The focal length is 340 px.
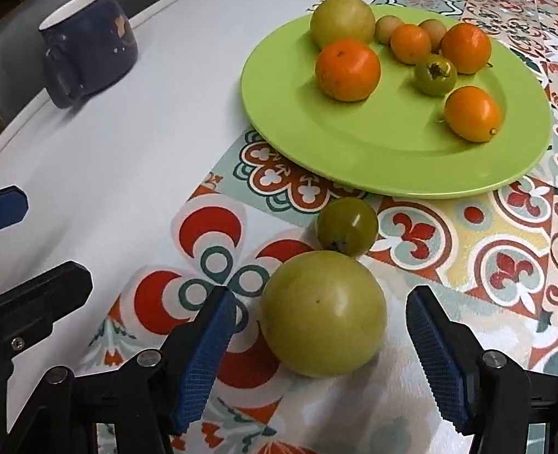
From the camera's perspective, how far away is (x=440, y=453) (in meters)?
0.105

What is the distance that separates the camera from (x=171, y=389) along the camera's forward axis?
0.075m

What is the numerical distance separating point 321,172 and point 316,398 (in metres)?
0.102

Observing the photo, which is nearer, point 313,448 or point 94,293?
point 313,448

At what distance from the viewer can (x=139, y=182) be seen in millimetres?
203

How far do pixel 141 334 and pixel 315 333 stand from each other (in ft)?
0.308

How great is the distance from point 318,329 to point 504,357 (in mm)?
57

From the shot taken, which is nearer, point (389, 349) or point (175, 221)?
point (389, 349)

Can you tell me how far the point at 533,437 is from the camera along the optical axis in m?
0.096

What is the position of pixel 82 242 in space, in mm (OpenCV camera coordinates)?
(-122, 11, 186)

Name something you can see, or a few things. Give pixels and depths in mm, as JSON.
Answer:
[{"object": "small dark green fruit", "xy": [346, 226], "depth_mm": 142}, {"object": "large green fruit", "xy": [323, 312], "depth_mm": 105}, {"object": "green plate", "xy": [393, 157], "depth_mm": 168}]

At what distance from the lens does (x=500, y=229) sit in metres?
0.151

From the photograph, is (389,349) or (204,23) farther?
(204,23)

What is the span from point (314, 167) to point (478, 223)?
0.091 metres

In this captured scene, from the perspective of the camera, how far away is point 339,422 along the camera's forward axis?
0.121 metres

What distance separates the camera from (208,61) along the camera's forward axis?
0.267 meters

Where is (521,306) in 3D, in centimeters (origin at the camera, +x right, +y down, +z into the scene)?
(11.3, 4.1, 12.9)

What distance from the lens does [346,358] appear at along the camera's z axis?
0.351 feet
